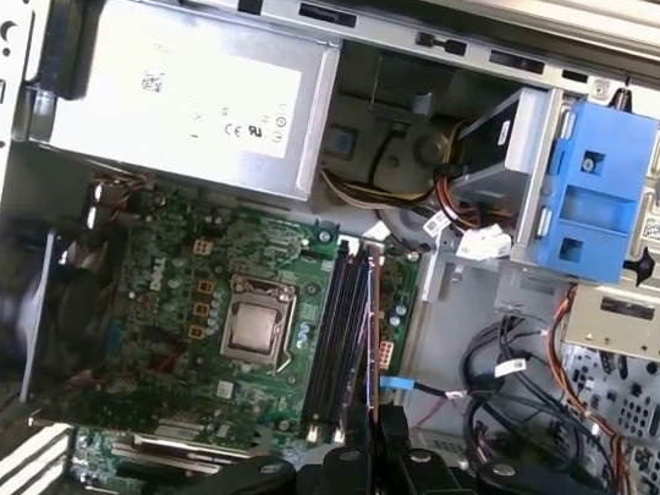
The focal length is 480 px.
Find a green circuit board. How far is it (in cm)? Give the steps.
Pixel: (221, 289)
Edge pixels: (168, 437), (214, 205)
Size in pixels = √((214 - 168)² + (437 - 205)²) = 237 px
Real size ≈ 17.4 cm
Distance from the camera = focal length · real size / size in pixels = 480 · 17.4 / 237 = 35.2 cm
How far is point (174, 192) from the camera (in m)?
0.384
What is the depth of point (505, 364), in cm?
37.7
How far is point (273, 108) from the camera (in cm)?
23.5
